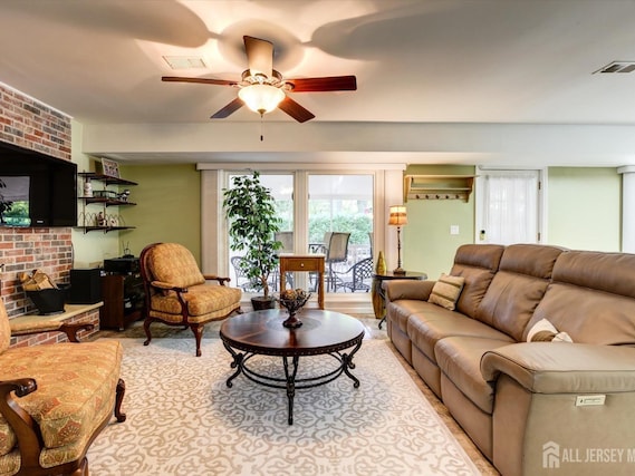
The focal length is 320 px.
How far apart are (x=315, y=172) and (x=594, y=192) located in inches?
160

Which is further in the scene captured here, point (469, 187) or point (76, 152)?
point (469, 187)

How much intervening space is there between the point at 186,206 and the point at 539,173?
508 cm

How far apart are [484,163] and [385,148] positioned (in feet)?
5.50

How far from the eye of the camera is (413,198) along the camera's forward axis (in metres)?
4.60

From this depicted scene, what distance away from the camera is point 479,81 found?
272 cm

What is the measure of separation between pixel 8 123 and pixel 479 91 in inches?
164

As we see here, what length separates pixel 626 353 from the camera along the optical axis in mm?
1409

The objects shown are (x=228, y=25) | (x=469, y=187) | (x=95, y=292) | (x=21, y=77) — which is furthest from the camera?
(x=469, y=187)

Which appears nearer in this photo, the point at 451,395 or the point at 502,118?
the point at 451,395

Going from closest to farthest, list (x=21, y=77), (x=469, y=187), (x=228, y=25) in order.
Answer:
(x=228, y=25), (x=21, y=77), (x=469, y=187)

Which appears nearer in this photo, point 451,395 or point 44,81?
point 451,395

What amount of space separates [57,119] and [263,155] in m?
2.19

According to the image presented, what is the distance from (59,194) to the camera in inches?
120

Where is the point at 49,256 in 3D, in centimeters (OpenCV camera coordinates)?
(-273, 19, 310)

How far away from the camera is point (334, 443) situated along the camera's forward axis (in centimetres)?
174

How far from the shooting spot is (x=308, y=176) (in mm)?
4534

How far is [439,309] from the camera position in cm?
284

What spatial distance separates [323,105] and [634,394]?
294 centimetres

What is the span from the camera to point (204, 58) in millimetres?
2252

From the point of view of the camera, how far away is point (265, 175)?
4528mm

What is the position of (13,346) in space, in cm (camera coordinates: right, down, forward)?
(-262, 93, 262)

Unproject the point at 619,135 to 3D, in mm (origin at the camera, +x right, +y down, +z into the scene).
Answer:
(3551, -1210, 3897)
